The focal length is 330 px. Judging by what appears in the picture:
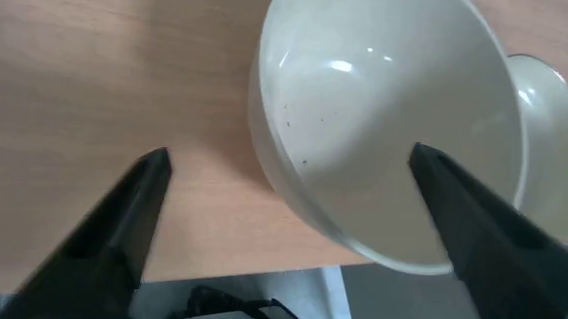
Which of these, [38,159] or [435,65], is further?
[435,65]

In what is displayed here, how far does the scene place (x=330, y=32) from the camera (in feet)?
0.598

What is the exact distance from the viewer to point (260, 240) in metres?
0.171

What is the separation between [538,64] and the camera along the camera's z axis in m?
0.282

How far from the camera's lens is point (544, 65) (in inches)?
11.13

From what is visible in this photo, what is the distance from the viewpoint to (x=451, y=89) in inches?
7.47

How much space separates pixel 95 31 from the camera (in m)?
0.155

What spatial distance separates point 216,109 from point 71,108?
6.8 centimetres

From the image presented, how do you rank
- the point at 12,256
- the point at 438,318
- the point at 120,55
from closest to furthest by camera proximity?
the point at 12,256 → the point at 120,55 → the point at 438,318

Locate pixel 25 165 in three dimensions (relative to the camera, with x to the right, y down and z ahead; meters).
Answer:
(-0.108, 0.002, 0.130)

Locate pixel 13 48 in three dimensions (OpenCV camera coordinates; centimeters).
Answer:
(-11.9, -4.9, 13.8)

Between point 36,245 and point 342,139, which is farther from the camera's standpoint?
point 342,139

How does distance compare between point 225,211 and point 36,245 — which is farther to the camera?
point 225,211

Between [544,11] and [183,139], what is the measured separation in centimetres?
39.8

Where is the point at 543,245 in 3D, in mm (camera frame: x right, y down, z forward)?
(63, 21, 82)

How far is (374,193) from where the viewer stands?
0.187 metres

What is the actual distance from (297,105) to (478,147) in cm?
10.1

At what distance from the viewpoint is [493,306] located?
0.277 ft

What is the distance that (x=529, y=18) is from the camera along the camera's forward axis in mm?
337

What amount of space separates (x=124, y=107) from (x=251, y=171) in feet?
0.231

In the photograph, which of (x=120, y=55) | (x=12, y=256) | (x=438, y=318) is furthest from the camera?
(x=438, y=318)

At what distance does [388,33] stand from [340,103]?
1.78 inches
